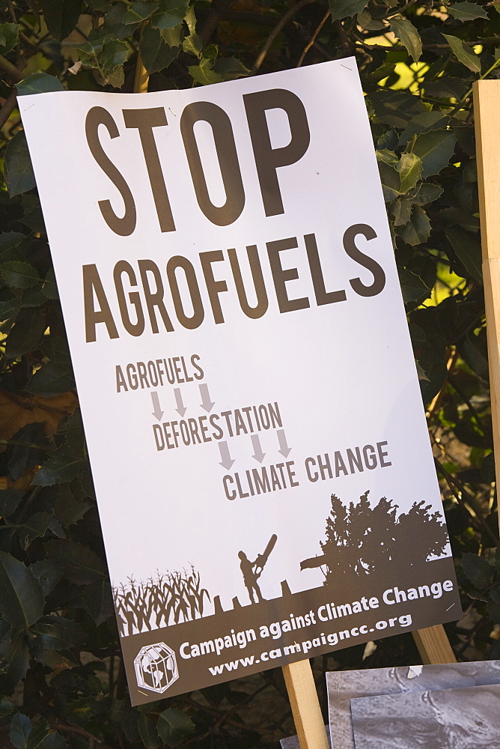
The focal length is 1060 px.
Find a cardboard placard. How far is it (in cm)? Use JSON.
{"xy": [239, 373], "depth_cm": 135.5}
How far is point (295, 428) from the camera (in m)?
1.366
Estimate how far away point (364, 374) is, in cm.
138.7
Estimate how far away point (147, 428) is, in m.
1.319
